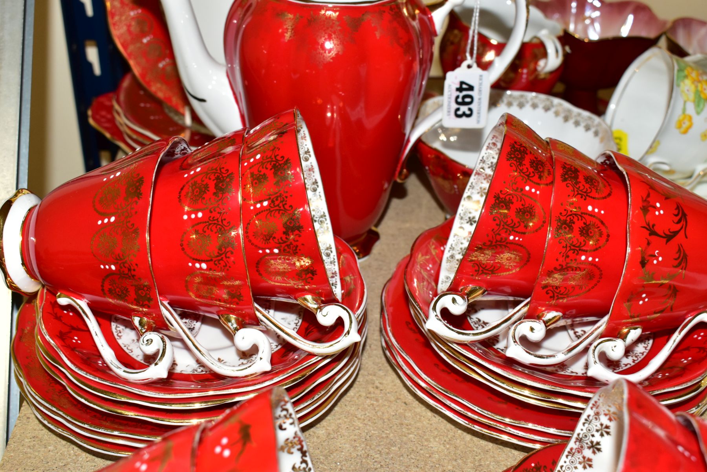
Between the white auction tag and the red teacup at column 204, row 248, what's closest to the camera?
The red teacup.
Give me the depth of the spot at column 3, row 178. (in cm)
43.6 cm.
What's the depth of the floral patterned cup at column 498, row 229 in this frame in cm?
38.8 cm.
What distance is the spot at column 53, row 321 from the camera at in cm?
39.9 cm.
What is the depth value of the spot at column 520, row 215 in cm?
38.6 cm.
